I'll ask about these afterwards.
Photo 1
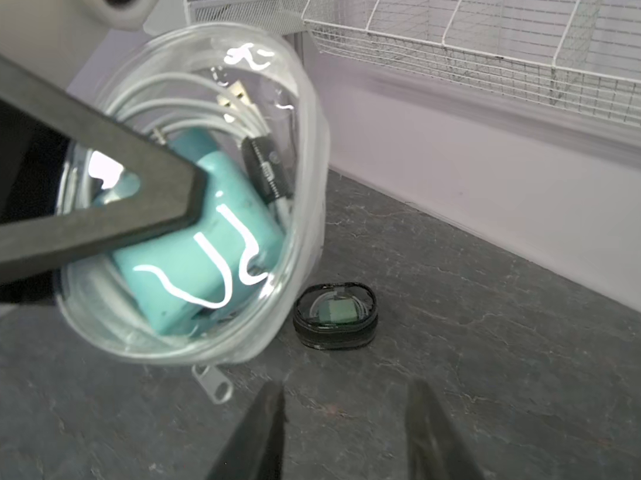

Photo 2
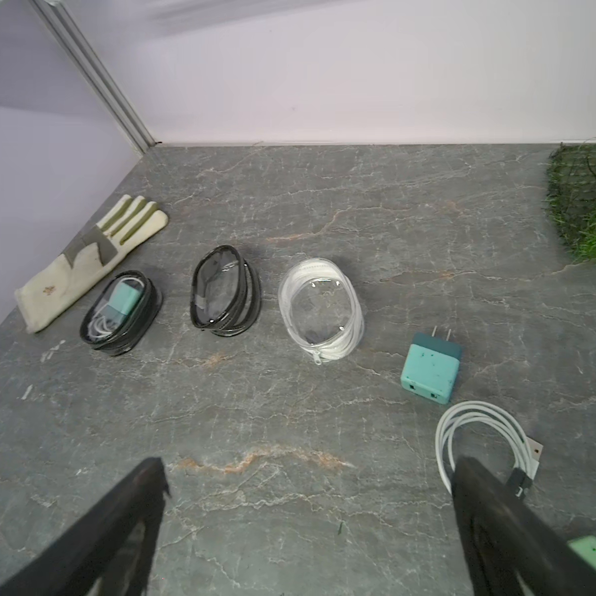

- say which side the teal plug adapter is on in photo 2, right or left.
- right
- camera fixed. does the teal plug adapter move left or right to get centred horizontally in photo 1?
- right
